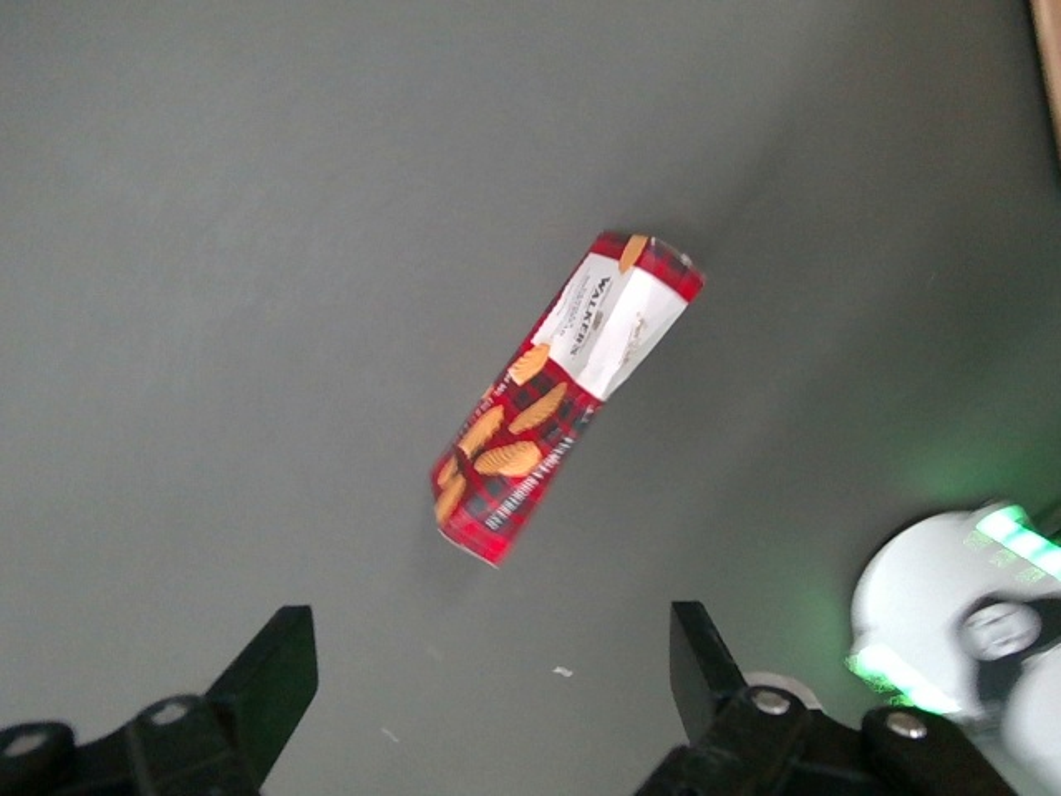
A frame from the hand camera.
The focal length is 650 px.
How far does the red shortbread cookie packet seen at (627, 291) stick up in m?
0.109 metres
